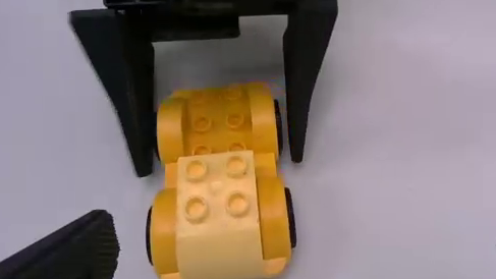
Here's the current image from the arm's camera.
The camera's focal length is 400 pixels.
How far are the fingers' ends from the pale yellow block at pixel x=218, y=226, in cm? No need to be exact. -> About 7 cm
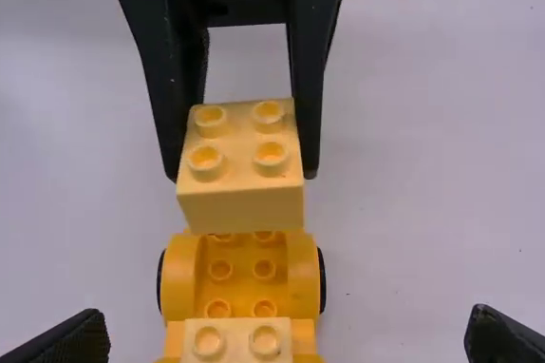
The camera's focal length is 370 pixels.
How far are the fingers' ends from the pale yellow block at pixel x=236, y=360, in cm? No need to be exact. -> About 2 cm
